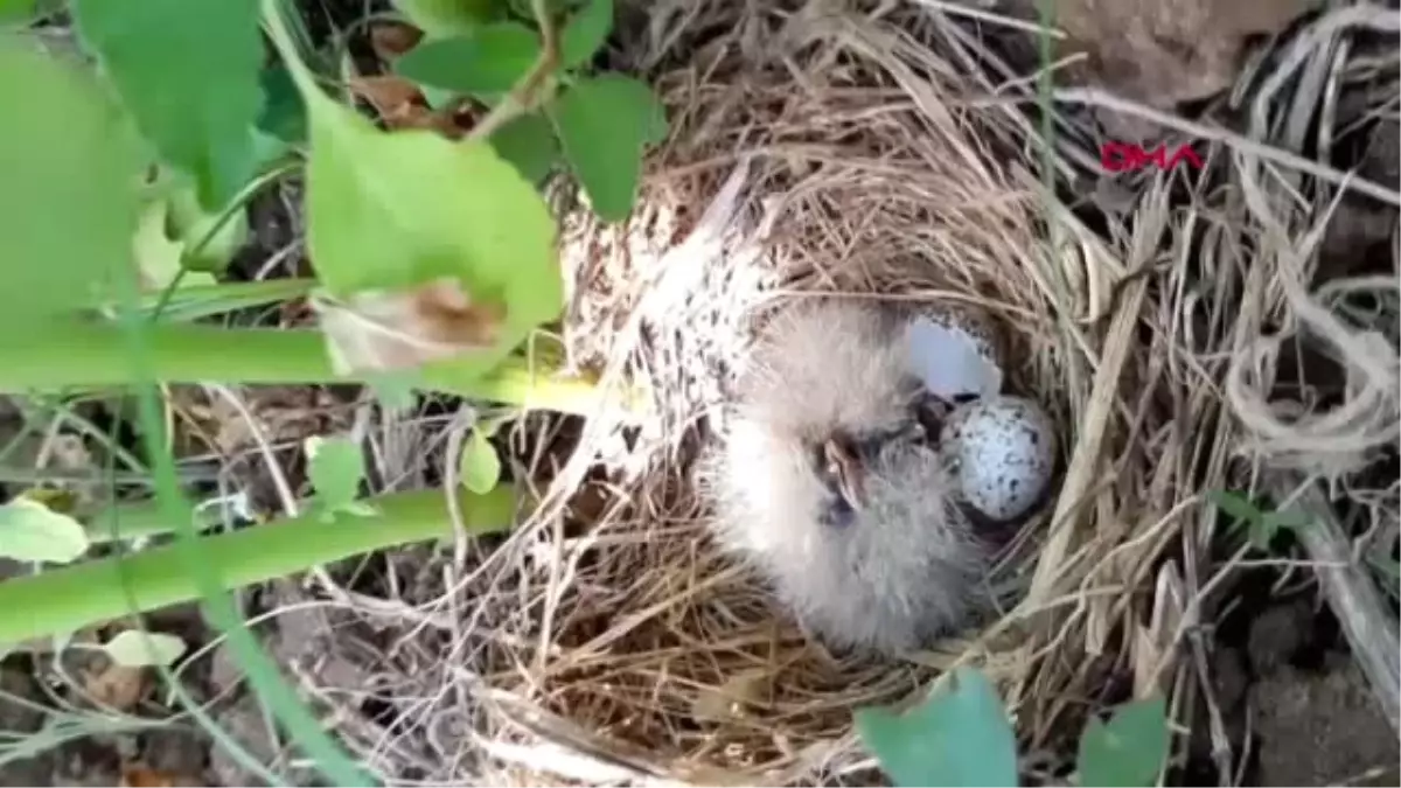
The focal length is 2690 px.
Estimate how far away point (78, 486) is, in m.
0.544
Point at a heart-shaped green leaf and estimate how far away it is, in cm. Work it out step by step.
Position in the image: (427, 223)
Edge pixels: (313, 151), (562, 307)
Apparent size = √((562 - 313)² + (307 - 151)²) = 294 px
Actual size ≈ 4.2 cm
Depth = focal length · actual size / apparent size = 2690 · 4.2 / 294 = 38.4 cm
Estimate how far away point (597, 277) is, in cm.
52.9
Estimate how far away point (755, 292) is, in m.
0.540
